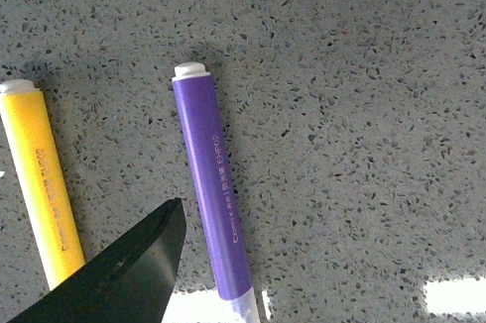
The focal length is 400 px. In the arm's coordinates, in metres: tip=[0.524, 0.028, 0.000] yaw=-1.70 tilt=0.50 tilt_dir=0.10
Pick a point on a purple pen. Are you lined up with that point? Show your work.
Purple pen: pixel (194, 89)
Spot straight below the gripper: (339, 177)
Gap right in the picture ≈ -0.056 m
Gap up in the picture ≈ 0.033 m
Picture right, in the arm's axes = (cos(yaw), sin(yaw)) = (cos(-1.70), sin(-1.70)) = (-0.129, -0.992)
Picture up, in the arm's axes = (-sin(yaw), cos(yaw)) = (0.992, -0.129)
Move = gap right * picture right + gap up * picture up = -0.056 * (-0.129, -0.992) + 0.033 * (0.992, -0.129) = (0.040, 0.051) m
New position = tip + move = (0.524, 0.028) + (0.040, 0.051) = (0.564, 0.079) m
Length of the move = sqrt(0.040^2 + 0.051^2) = 0.065 m
Lined up (within 0.02 m)? 0.065 >= 0.02, so no
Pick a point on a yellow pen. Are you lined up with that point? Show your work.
Yellow pen: pixel (20, 99)
Spot straight below the gripper: (339, 177)
Gap right in the picture ≈ -0.128 m
Gap up in the picture ≈ 0.029 m
Picture right, in the arm's axes = (cos(yaw), sin(yaw)) = (cos(-1.70), sin(-1.70)) = (-0.129, -0.992)
Picture up, in the arm's axes = (-sin(yaw), cos(yaw)) = (0.992, -0.129)
Move = gap right * picture right + gap up * picture up = -0.128 * (-0.129, -0.992) + 0.029 * (0.992, -0.129) = (0.045, 0.123) m
New position = tip + move = (0.524, 0.028) + (0.045, 0.123) = (0.569, 0.151) m
Length of the move = sqrt(0.045^2 + 0.123^2) = 0.131 m
Lined up (within 0.02 m)? 0.131 >= 0.02, so no
